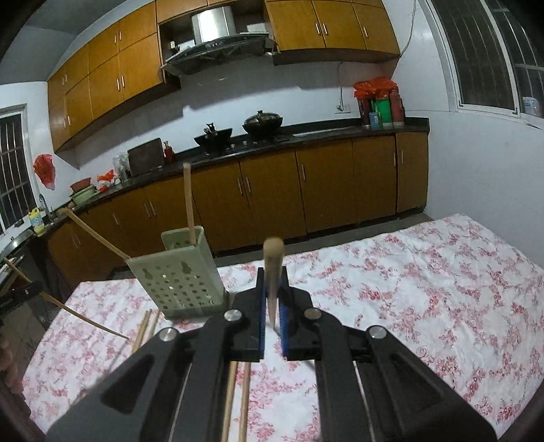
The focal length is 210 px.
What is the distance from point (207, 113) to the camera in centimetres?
166.4

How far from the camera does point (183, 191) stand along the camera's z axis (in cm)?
138.3

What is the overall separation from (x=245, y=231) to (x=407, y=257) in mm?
1280

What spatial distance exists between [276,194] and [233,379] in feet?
4.234

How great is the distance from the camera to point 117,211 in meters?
1.397

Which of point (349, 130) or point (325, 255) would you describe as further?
point (349, 130)

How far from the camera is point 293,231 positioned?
1.573 metres

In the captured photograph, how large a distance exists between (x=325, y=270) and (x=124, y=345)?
0.407 metres

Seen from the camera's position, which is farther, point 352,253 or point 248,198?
point 248,198

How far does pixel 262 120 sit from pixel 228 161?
39.4 centimetres

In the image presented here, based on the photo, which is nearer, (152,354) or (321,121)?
(152,354)

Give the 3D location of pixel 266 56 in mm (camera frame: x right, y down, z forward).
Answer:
(-48, -1478, 1481)

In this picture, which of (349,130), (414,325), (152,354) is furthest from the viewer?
(349,130)

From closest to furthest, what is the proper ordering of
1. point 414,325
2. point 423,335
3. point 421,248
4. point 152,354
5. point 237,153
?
point 152,354 → point 423,335 → point 414,325 → point 421,248 → point 237,153

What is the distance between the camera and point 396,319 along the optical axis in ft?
0.799

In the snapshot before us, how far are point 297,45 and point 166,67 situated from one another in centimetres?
100.9

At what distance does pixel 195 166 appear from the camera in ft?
4.338

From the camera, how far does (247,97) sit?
1.635m

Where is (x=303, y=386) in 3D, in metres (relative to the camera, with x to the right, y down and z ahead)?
(0.038, 0.195, 0.191)

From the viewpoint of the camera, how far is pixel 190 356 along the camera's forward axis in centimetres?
6.4

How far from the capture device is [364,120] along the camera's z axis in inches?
64.72

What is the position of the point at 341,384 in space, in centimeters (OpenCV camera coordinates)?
(2.0, 4.7, 4.5)

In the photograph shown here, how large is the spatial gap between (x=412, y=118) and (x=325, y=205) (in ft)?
3.822
